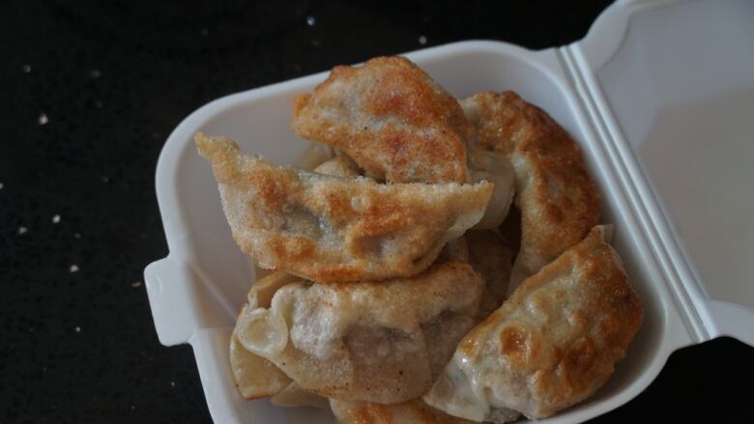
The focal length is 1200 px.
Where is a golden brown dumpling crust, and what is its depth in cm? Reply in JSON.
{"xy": [335, 217], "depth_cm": 36.0}
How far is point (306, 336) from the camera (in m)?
0.353
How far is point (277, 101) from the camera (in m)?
0.421
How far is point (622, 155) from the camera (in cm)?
39.9
